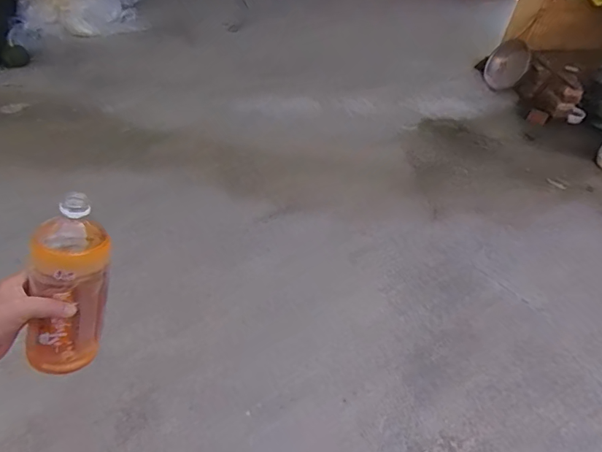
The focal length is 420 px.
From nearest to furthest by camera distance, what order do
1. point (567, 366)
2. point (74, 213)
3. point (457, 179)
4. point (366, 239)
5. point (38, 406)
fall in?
point (74, 213) < point (38, 406) < point (567, 366) < point (366, 239) < point (457, 179)

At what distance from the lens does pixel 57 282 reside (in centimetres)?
43.9

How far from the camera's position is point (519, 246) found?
2.02 m

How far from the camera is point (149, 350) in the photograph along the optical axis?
147.7 cm

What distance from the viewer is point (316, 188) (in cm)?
211.3

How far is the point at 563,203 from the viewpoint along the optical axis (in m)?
2.30

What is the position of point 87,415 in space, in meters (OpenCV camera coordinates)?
(-0.674, 0.597, 1.288)

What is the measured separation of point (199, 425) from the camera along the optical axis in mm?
1289

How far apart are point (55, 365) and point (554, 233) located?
2.21 m

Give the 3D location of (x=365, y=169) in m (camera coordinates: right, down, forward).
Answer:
(0.337, -0.301, 2.266)

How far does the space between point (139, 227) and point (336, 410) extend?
1.12 metres

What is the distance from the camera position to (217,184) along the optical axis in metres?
2.07

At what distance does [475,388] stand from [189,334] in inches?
39.86

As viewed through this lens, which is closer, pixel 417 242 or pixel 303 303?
pixel 303 303

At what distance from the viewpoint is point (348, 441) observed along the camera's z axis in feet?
4.26

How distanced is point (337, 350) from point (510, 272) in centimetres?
88.5

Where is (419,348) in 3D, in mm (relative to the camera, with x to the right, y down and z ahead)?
(426, 444, 1576)

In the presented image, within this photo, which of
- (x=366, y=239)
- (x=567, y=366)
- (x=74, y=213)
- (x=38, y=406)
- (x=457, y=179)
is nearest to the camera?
(x=74, y=213)

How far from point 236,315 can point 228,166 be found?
2.850ft

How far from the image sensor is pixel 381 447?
1309 millimetres

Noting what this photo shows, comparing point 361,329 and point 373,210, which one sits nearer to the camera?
point 361,329

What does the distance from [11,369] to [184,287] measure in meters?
0.64

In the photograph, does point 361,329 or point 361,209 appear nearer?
point 361,329
